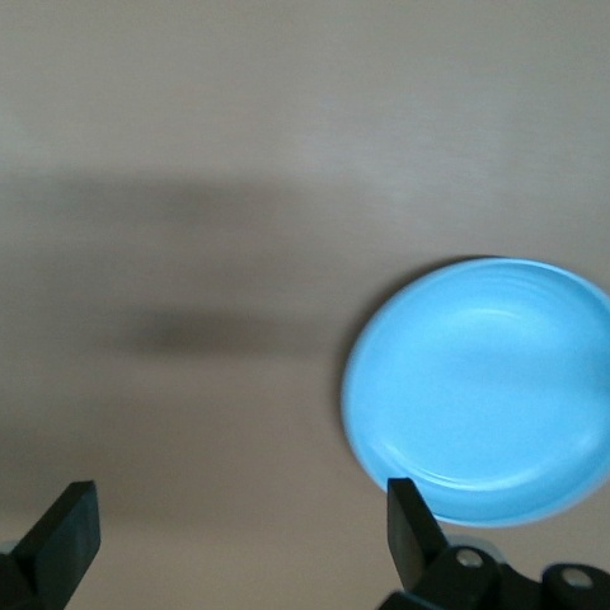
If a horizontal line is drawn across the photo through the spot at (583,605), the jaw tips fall above it.
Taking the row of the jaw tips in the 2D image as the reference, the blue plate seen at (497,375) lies above it.
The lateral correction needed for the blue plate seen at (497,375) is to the right.
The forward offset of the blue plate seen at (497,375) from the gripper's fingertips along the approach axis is 7.3 inches.
